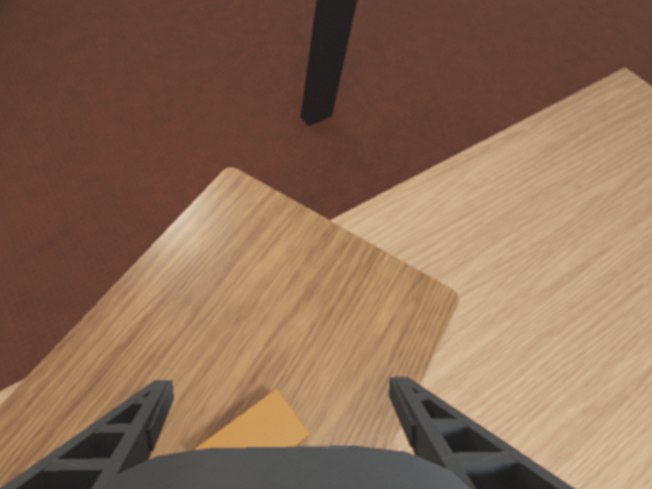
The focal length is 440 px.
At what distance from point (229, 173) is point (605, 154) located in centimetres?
55.3

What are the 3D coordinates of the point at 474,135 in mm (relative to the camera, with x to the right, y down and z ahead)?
(649, -482, 2061)

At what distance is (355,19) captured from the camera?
2395 millimetres

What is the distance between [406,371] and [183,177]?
143.7cm

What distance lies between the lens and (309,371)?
45.8cm

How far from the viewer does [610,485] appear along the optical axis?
45.2 centimetres

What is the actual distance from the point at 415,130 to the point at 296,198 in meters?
0.673

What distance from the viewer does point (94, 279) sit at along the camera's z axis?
56.10 inches

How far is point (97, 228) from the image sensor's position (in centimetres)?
152.6

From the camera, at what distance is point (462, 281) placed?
548 mm

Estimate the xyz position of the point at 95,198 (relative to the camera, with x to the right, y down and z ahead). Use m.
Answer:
(-0.858, -0.173, 1.589)

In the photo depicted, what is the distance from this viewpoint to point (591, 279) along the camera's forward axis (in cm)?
57.8

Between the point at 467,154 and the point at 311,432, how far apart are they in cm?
44.4

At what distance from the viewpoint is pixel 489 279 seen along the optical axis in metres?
0.555
